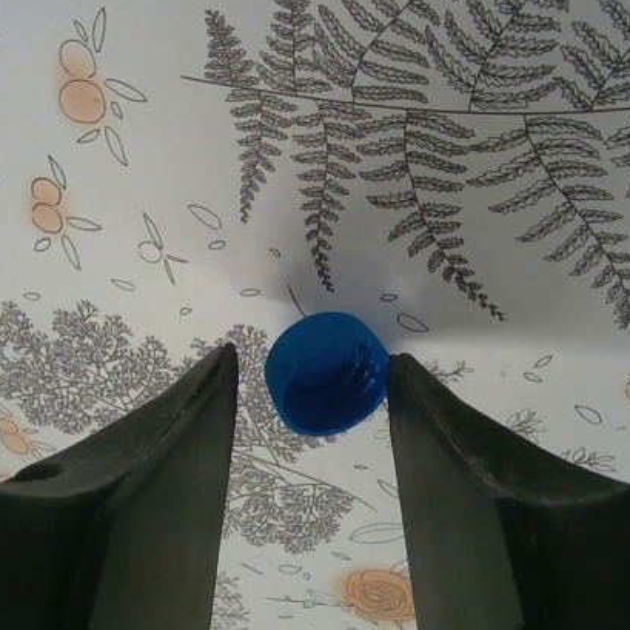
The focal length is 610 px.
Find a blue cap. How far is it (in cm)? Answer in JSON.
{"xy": [327, 362], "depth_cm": 14.7}
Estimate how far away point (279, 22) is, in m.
0.13
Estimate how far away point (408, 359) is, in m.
0.14
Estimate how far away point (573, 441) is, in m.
0.16
